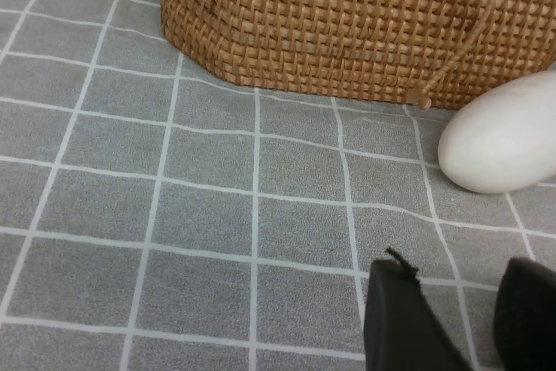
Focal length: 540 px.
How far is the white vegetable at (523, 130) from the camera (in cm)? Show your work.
Actual size: about 5.5 cm
Opposite edges: (503, 85), (545, 178)
Size in pixels = sqrt((545 - 503)^2 + (178 - 85)^2) = 102 px
Depth = focal length * actual size / size in pixels = 540 * 5.5 / 102 = 29.1 cm
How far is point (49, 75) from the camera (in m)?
0.300
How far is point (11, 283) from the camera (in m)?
0.213
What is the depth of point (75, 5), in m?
0.350
